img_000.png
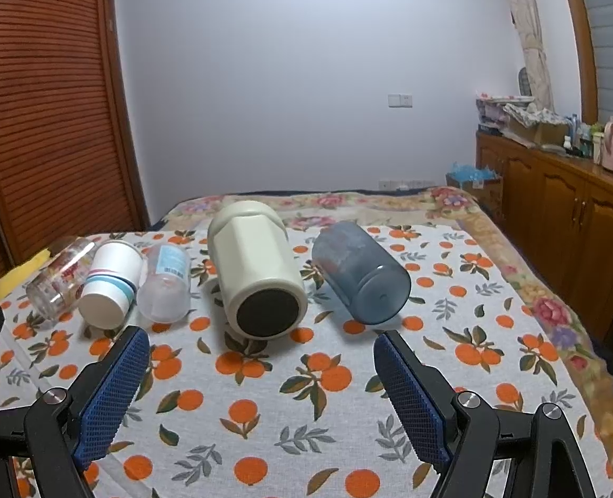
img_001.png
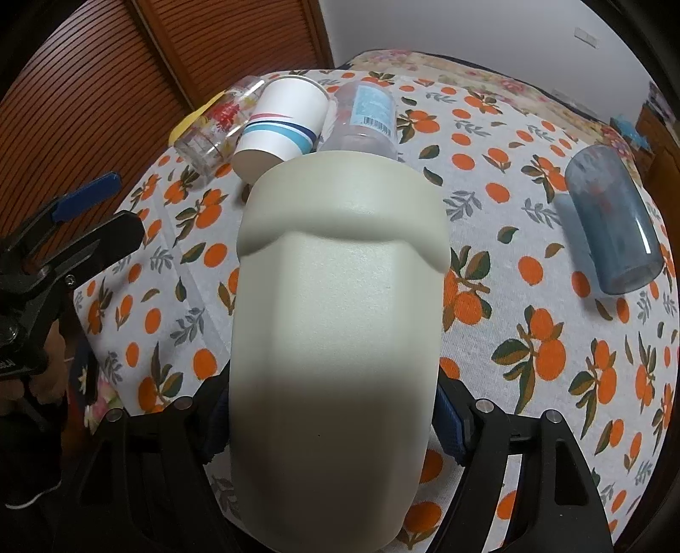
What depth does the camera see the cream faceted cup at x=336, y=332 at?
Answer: 67 millimetres
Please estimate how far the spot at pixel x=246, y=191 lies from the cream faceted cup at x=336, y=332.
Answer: 181 millimetres
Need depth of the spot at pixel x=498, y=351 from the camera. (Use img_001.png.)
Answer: 122 millimetres
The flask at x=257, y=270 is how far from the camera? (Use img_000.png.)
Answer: 255 millimetres
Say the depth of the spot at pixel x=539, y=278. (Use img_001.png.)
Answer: 132 millimetres
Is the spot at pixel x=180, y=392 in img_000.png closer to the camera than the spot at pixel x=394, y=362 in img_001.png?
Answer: no
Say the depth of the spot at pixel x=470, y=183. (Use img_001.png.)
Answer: 170 millimetres
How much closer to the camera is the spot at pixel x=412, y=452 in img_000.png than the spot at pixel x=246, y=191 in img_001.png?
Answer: 33 millimetres
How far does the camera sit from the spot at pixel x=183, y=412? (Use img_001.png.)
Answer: 66 millimetres
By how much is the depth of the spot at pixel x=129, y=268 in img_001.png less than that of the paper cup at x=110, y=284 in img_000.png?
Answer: 75 millimetres
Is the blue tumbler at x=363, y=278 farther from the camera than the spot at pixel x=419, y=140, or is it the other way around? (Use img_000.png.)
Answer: the spot at pixel x=419, y=140
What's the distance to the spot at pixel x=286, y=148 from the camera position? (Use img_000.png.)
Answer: 2174 millimetres
